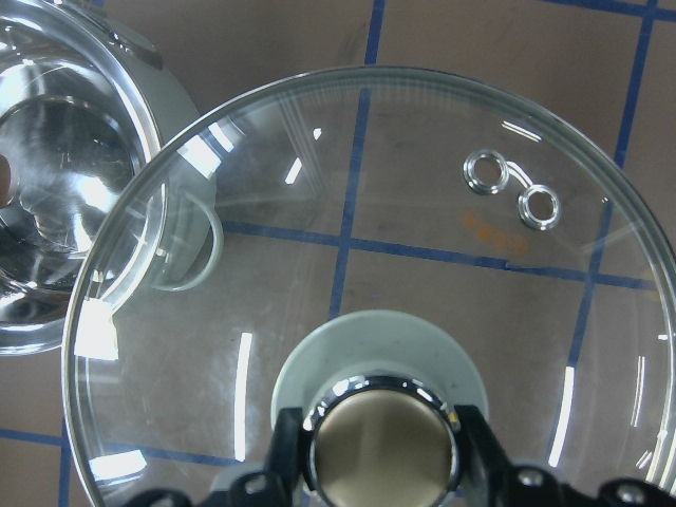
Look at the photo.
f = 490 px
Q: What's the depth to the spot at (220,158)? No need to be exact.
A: roughly 0.20 metres
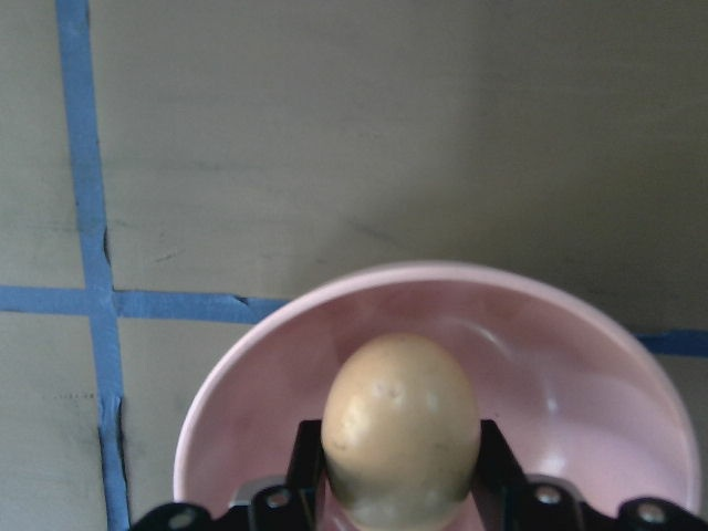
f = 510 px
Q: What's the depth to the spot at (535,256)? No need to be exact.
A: roughly 0.17 metres
